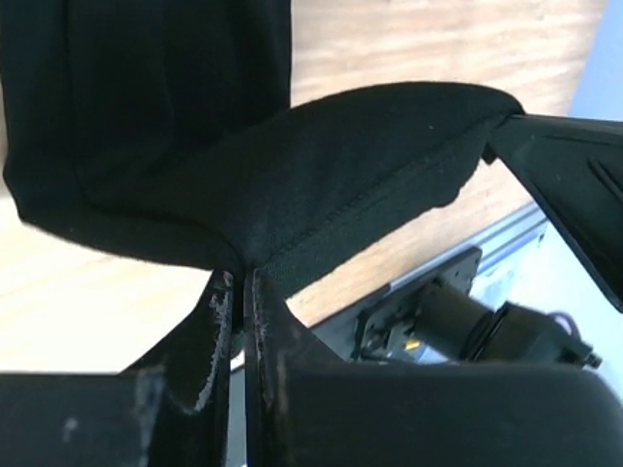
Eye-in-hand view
Check whether the surface at (x=247, y=185) lies at a greater depth than the surface at (x=589, y=153). no
So is the surface at (x=616, y=271) further from the camera than 20 inches, would you say? no
What depth does the camera see the surface at (x=400, y=125) at? about 7.5 inches
